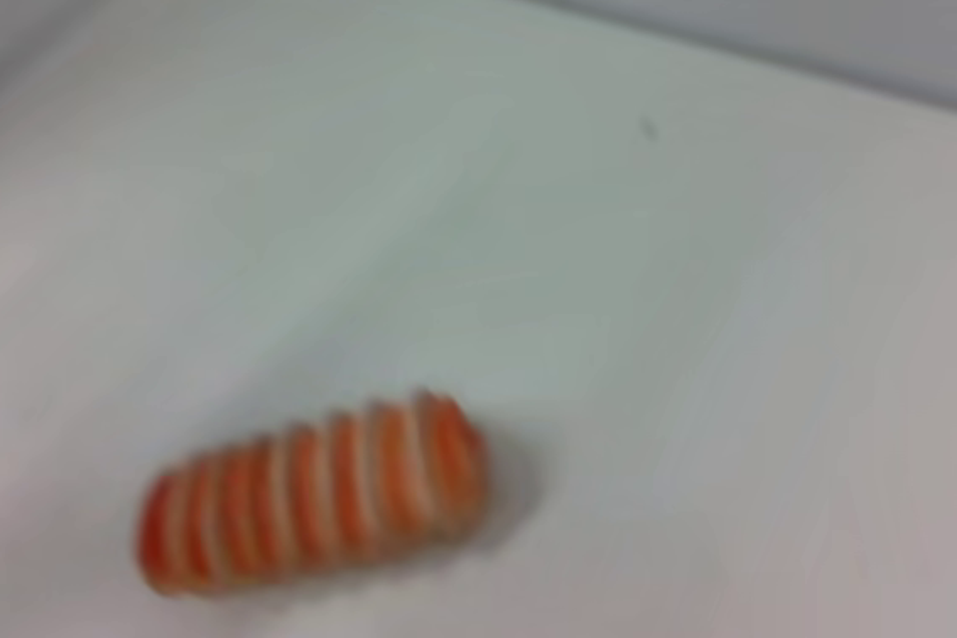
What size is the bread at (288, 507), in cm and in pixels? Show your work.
Actual size ≈ 13.1 cm
Opposite edges: (137, 549), (489, 453)
Size in pixels = √((489 − 137)² + (549 − 453)²) = 365 px
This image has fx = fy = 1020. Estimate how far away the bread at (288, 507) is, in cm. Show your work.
Distance = focal length × actual size / size in pixels = 1020 × 13.1 / 365 = 36.6 cm
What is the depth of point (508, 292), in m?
0.431
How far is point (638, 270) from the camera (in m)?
0.411
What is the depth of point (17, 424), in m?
0.500
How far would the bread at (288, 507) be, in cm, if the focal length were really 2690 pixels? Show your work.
Distance = focal length × actual size / size in pixels = 2690 × 13.1 / 365 = 96.5 cm
